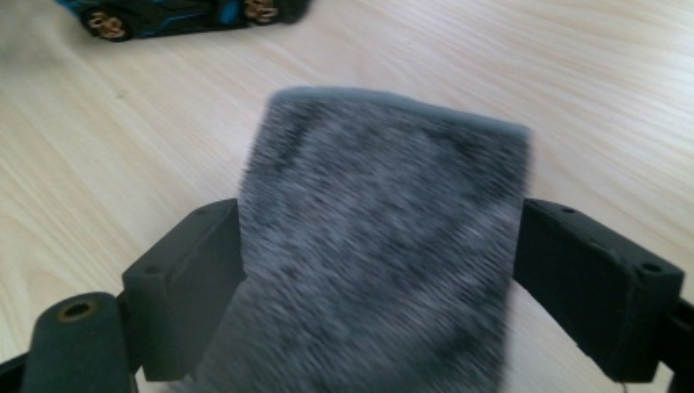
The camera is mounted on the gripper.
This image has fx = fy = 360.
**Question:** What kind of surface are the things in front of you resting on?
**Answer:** A light wood-grain surface

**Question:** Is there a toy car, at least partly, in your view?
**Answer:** Yes, part of a toy car is visible at the top edge.

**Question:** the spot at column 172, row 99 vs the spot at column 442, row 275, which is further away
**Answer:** the spot at column 172, row 99

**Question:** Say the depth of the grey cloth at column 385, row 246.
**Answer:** 5.6 inches

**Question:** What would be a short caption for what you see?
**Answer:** Grey cloth between black gripper fingers

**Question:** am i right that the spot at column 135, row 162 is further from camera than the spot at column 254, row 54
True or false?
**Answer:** false

